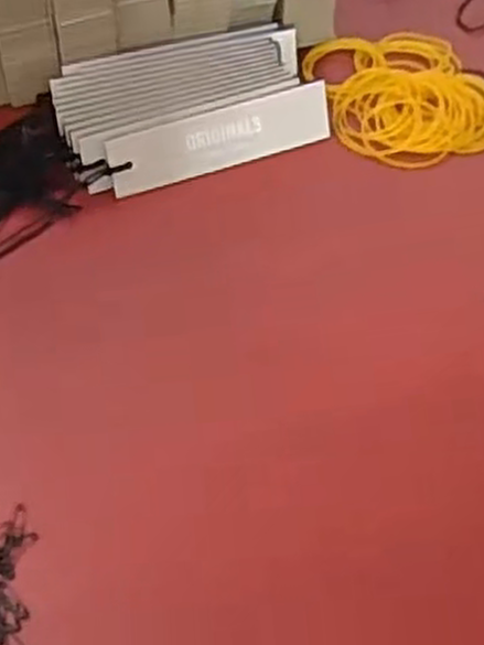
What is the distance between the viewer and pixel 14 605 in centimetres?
33.3

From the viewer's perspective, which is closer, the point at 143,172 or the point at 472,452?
the point at 472,452

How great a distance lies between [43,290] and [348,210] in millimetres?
170

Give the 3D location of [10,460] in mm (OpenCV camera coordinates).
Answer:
(-103, 61, 371)

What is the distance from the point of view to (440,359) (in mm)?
418

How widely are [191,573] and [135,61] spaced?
29.3 cm

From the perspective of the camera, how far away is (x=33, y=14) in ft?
1.53

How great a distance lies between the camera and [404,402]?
0.41 metres

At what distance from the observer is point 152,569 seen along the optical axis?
1.166 feet

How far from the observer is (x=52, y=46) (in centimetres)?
48.3

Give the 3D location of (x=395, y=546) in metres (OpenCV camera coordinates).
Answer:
(0.064, 0.095, 0.366)

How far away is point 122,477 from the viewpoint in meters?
0.38

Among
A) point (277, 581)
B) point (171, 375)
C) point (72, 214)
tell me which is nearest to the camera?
point (277, 581)

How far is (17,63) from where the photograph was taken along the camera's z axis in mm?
485

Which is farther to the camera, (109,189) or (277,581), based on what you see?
(109,189)

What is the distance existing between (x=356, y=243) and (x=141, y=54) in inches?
6.55

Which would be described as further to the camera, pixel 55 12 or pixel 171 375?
pixel 55 12

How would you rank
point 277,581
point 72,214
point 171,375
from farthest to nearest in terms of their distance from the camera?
point 72,214
point 171,375
point 277,581

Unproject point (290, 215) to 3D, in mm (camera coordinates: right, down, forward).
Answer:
(25, -58, 475)

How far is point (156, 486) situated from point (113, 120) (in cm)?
20.2

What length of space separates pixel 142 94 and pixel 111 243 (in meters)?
0.09

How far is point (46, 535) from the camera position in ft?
1.16

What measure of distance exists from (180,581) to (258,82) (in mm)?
274
